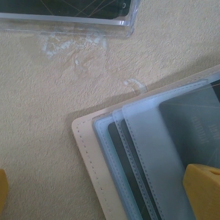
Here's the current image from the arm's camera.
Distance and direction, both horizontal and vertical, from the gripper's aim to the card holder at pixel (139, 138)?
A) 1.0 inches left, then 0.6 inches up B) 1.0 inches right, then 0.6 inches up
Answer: B
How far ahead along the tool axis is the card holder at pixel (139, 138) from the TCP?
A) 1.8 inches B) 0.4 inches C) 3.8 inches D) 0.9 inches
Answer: B
